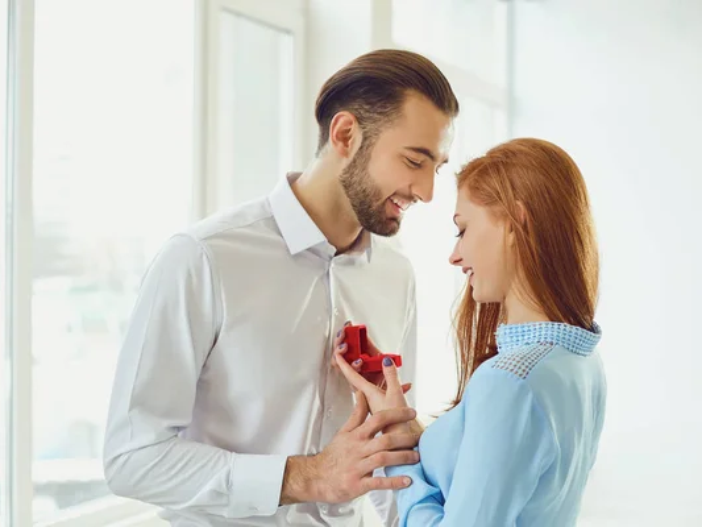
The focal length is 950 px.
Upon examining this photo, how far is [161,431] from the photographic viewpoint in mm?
1535

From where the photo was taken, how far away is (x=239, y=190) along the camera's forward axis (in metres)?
2.92

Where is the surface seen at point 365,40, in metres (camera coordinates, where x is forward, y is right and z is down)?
(3.20, 0.05, -0.75)

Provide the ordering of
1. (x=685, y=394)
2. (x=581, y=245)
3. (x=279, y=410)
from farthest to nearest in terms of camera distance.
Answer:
(x=685, y=394), (x=279, y=410), (x=581, y=245)

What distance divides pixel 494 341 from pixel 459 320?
93 mm

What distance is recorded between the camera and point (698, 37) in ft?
15.5

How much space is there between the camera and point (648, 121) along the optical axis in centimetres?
485

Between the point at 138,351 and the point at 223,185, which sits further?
the point at 223,185

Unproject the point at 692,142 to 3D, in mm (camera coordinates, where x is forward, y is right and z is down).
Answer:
(4731, 1704, -602)

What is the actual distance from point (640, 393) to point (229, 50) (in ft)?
9.95

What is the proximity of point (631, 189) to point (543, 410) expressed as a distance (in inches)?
153

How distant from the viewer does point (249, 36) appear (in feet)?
9.71

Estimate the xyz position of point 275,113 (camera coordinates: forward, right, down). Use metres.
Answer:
(3.14, -0.25, -0.49)

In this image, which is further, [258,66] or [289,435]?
[258,66]

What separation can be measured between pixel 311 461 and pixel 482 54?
3869mm

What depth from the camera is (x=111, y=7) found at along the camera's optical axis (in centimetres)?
241

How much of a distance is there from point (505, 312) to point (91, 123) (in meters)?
1.23

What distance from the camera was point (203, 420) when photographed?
164 centimetres

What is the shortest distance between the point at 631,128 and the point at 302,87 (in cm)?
233

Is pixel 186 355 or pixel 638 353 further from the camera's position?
pixel 638 353

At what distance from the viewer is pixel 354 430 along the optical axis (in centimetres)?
148

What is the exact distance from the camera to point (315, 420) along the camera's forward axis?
66.1 inches

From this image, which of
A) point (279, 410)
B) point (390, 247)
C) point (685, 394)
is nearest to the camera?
point (279, 410)
